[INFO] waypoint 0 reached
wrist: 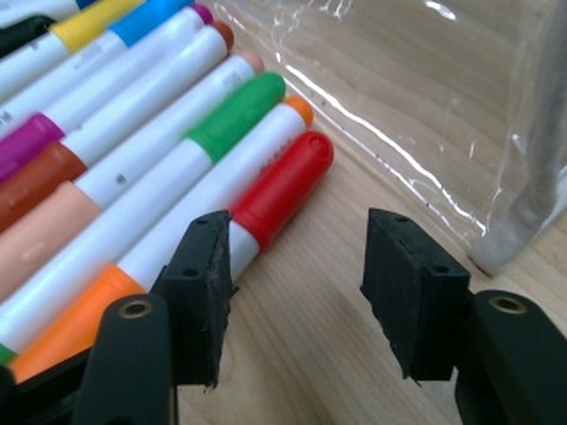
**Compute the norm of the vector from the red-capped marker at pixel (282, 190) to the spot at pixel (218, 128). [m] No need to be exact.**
0.03

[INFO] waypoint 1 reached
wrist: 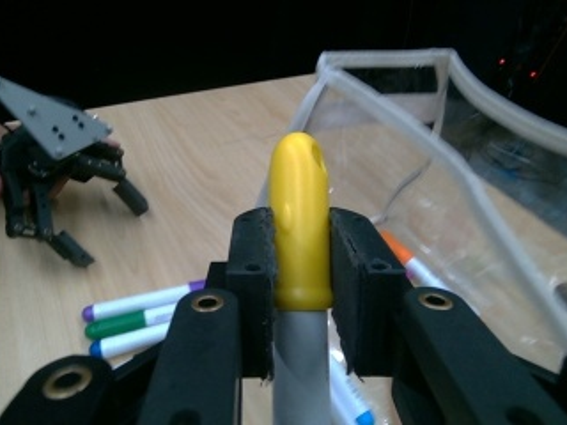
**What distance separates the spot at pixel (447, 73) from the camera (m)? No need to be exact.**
0.32

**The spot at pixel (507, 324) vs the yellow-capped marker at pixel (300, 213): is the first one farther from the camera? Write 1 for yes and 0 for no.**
1

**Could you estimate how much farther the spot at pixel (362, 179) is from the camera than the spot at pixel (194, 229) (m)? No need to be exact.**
0.10

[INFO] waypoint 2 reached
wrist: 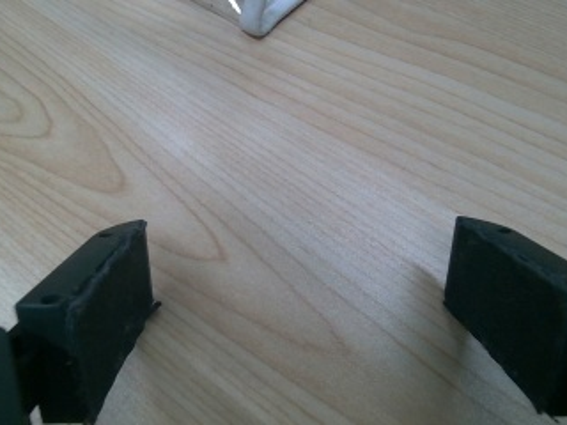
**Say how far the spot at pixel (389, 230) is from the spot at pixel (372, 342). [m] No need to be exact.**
0.03

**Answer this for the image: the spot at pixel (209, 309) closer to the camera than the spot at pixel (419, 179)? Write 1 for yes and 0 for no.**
1

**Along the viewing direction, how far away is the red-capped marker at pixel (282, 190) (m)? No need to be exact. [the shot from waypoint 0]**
0.13

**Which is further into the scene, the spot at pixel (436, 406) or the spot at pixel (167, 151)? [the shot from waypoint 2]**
spot at pixel (167, 151)

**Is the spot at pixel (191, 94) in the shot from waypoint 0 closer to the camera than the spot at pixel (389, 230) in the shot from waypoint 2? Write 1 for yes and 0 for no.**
0

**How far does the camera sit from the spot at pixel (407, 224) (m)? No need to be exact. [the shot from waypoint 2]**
0.12

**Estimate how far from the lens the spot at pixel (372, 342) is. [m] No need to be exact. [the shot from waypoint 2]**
0.10

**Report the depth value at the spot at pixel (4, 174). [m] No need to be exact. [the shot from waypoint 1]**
0.31

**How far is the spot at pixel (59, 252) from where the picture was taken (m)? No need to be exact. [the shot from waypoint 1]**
0.33

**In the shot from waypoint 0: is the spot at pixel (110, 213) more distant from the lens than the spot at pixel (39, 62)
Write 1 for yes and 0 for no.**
0

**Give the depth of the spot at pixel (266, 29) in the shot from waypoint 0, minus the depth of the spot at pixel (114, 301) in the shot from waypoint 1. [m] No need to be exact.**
-0.13

